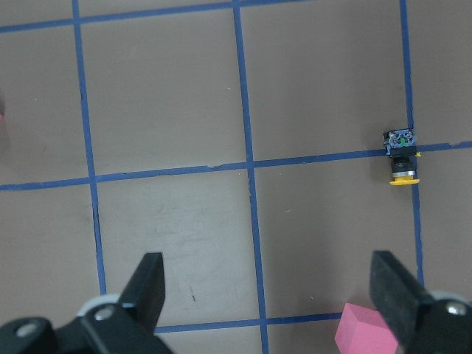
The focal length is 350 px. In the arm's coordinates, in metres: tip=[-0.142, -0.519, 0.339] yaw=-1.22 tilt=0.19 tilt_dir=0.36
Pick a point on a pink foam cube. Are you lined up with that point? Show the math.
Pink foam cube: pixel (363, 333)
Spot straight below the gripper: (255, 198)
Offset right in the picture ~ 0.141 m
Offset up in the picture ~ -0.178 m
Picture right, in the arm's axes = (cos(yaw), sin(yaw)) = (cos(-1.22), sin(-1.22)) = (0.344, -0.939)
Picture up, in the arm's axes = (-sin(yaw), cos(yaw)) = (0.939, 0.344)
Move = offset right * picture right + offset up * picture up = 0.141 * (0.344, -0.939) + (-0.178) * (0.939, 0.344) = (-0.119, -0.194) m
Target = tip + move = (-0.142, -0.519) + (-0.119, -0.194) = (-0.261, -0.713) m
Length of the move = sqrt((-0.119)**2 + (-0.194)**2) = 0.228 m
Lined up (within 0.02 m)? 0.228 >= 0.02, so no
